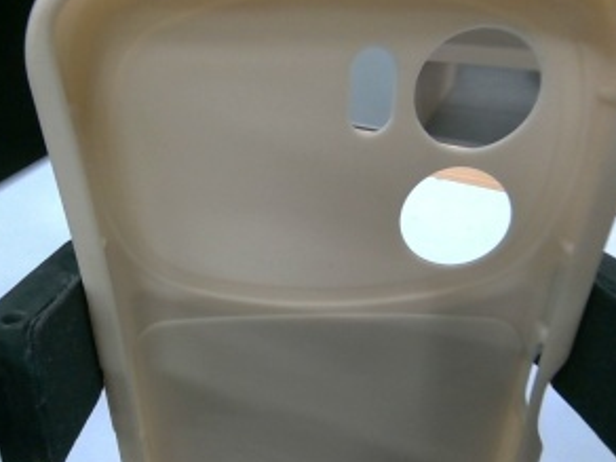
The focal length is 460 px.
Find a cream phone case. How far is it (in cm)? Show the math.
Location: (340, 241)
Endpoints: (68, 219), (612, 219)
Apparent size = 612 - 68 = 544 px
Physical size ~ 7.8 cm
Distance from the camera = focal length * physical size / apparent size = 460 * 7.8 / 544 = 6.6 cm
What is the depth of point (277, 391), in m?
0.08
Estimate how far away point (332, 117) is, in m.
0.07
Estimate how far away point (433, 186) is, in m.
0.40
